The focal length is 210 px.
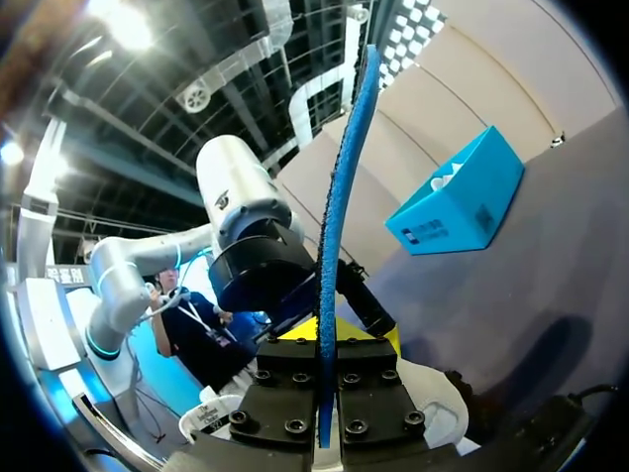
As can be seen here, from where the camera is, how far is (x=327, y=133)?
1830mm

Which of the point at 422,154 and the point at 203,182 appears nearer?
the point at 203,182

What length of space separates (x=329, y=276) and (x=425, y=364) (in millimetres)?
236

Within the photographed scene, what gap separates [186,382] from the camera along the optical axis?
153.9 cm

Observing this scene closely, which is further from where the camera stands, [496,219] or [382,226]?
[382,226]

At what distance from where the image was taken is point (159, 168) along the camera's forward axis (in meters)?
3.593

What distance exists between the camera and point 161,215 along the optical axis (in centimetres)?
451.5

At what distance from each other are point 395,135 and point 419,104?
489 mm

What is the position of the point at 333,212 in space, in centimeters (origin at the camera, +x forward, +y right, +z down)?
(8.3, 0.7, -0.9)

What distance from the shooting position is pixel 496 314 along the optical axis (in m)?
0.163

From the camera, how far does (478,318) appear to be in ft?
0.614

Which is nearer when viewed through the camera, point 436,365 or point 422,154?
point 436,365

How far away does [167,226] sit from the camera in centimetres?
464.1

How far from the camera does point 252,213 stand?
21.0cm

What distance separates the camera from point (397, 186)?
5.769 feet

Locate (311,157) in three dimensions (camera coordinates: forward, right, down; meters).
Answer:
(1.926, -0.036, -0.764)

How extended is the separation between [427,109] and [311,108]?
4240 mm

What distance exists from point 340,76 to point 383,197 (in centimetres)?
468.2

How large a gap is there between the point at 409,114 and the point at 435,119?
0.965 ft

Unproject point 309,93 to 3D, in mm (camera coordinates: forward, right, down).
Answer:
(4500, -188, -3681)

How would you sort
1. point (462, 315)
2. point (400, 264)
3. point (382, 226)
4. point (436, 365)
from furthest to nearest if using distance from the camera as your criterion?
point (382, 226), point (400, 264), point (462, 315), point (436, 365)

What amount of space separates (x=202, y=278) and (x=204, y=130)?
3995 millimetres

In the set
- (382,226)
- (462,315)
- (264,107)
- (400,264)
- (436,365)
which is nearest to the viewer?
(436,365)
